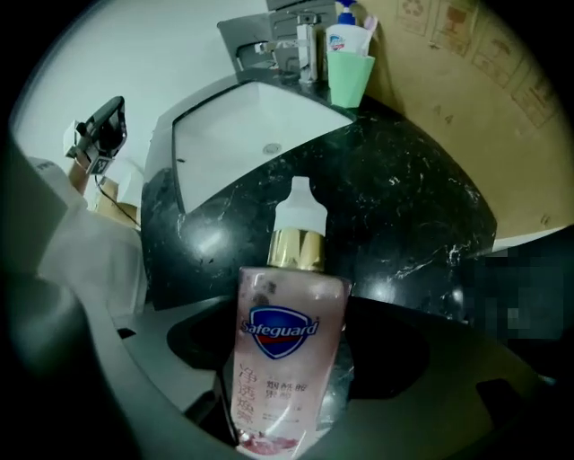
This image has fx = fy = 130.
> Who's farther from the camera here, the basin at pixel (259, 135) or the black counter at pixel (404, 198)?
the basin
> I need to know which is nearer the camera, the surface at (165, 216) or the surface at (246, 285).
the surface at (246, 285)
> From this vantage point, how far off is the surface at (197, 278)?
11.6 centimetres
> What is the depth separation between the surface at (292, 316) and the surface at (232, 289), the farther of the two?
4.8 centimetres
